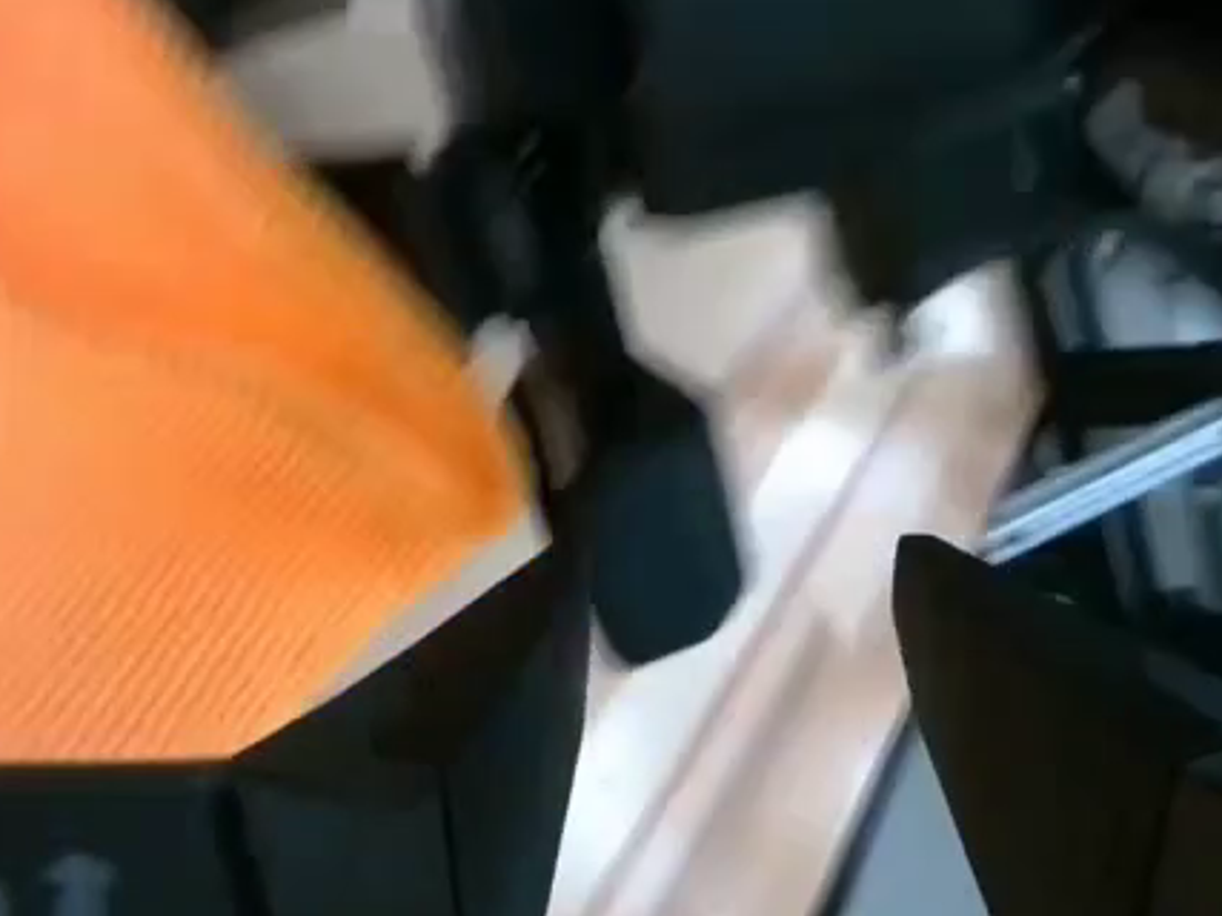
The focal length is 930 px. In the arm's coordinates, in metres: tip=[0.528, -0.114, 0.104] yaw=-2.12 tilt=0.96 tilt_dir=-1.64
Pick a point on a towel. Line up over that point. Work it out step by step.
Towel: at (47, 410)
Spot straight below the gripper: (304, 538)
Error right in the picture ≈ -0.047 m
Error up in the picture ≈ 0.021 m
Picture right, in the arm's axes = (cos(yaw), sin(yaw)) = (cos(-2.12), sin(-2.12)) = (-0.522, -0.853)
Picture up, in the arm's axes = (-sin(yaw), cos(yaw)) = (0.853, -0.522)
Move = error right × picture right + error up × picture up = -0.047 × (-0.522, -0.853) + 0.021 × (0.853, -0.522) = (0.042, 0.029) m
Target = tip + move = (0.528, -0.114) + (0.042, 0.029) = (0.570, -0.085) m
Length of the move = √(0.042² + 0.029²) = 0.051 m
Lined up before the move (within 0.02 m)? 0.051 ≥ 0.02, so no
